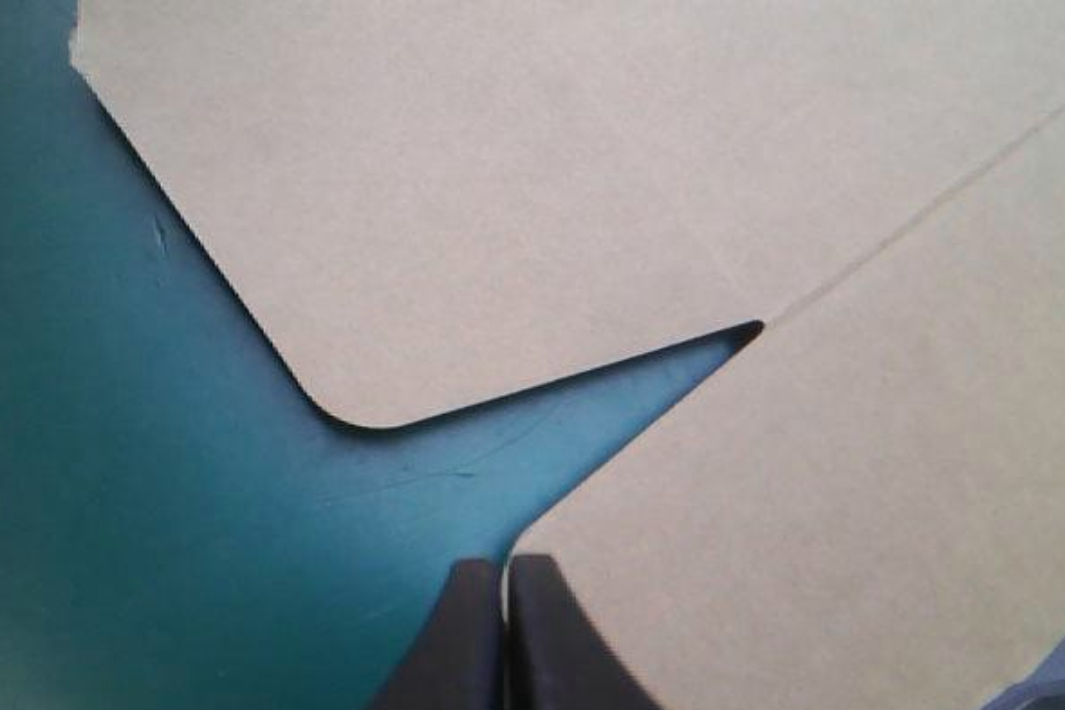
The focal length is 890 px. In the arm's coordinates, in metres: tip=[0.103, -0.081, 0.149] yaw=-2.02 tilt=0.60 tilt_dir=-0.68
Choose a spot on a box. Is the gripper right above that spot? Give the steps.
Box: at (648, 201)
Going straight down, the gripper lands at: (452, 610)
Offset right in the image ≈ 0.052 m
Offset up in the image ≈ 0.098 m
Image right, in the arm's axes = (cos(yaw), sin(yaw)) = (cos(-2.02), sin(-2.02)) = (-0.434, -0.901)
Image up, in the arm's axes = (-sin(yaw), cos(yaw)) = (0.901, -0.434)
Move = offset right * image right + offset up * image up = 0.052 * (-0.434, -0.901) + 0.098 * (0.901, -0.434) = (0.066, -0.089) m
Target = tip + move = (0.103, -0.081) + (0.066, -0.089) = (0.169, -0.170) m
Distance to move = sqrt(0.066^2 + (-0.089)^2) = 0.111 m
Lined up (within 0.02 m)? 0.111 >= 0.02, so no
